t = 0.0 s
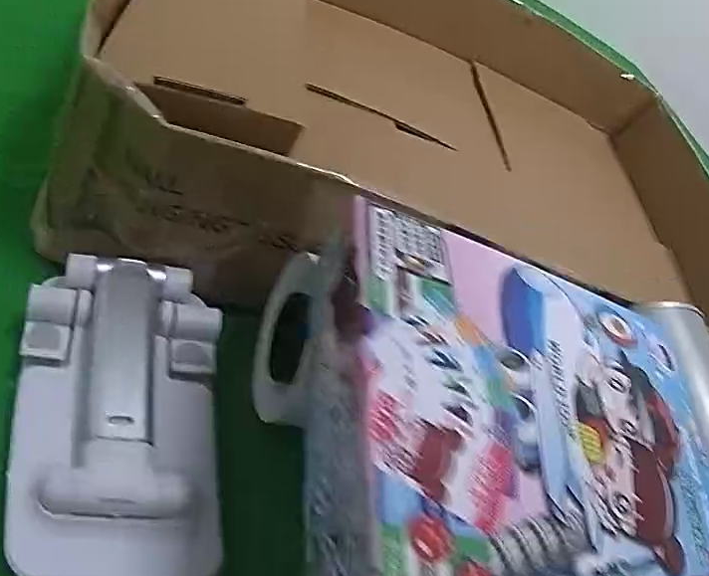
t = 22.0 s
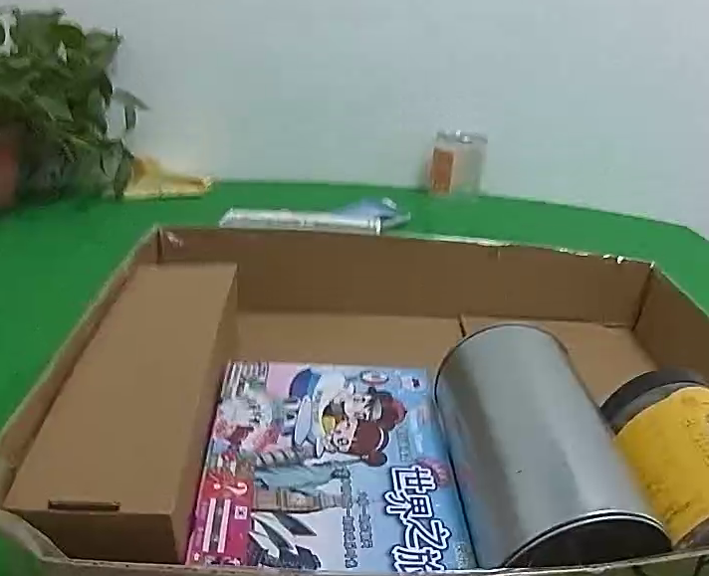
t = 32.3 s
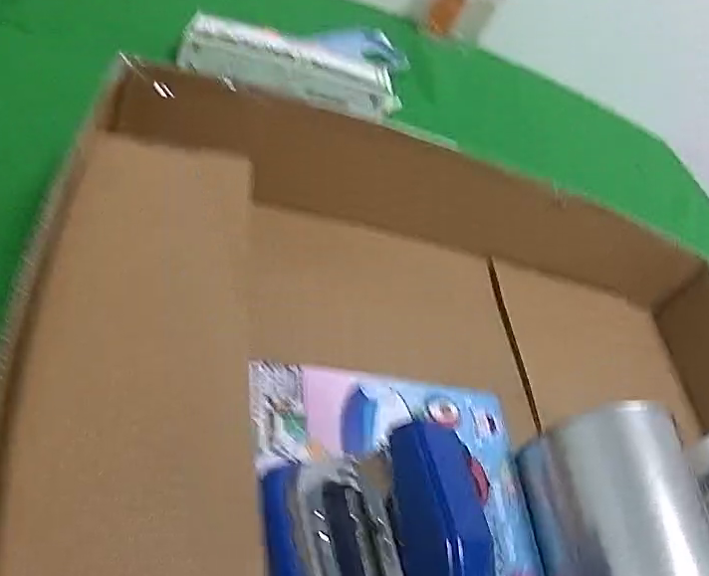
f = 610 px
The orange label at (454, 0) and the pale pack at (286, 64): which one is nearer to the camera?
pale pack

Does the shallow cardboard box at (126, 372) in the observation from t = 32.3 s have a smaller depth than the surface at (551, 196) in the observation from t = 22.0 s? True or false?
True

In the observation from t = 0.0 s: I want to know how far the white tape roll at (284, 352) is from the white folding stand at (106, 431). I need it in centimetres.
7.3

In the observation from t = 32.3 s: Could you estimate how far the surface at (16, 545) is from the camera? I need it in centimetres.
13.9

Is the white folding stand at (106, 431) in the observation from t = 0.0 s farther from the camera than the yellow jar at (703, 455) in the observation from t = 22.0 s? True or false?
False

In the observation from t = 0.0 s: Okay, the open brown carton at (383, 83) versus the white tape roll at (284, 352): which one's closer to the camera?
white tape roll

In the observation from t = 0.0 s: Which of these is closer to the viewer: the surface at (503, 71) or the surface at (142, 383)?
surface at (142, 383)

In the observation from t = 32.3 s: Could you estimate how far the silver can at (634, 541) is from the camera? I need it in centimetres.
21.1

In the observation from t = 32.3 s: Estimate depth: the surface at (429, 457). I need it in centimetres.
17.3

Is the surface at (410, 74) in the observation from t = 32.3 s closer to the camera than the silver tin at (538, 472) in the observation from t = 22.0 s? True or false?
False

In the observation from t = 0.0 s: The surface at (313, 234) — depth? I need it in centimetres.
24.4

